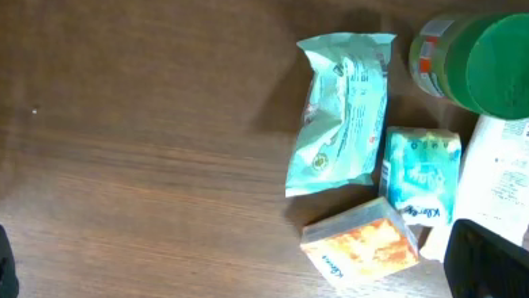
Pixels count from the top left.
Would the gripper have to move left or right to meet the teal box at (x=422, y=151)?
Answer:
right
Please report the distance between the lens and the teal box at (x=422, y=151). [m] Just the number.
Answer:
0.330
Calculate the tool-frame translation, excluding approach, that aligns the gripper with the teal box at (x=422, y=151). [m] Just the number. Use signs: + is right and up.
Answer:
0.143, -0.113
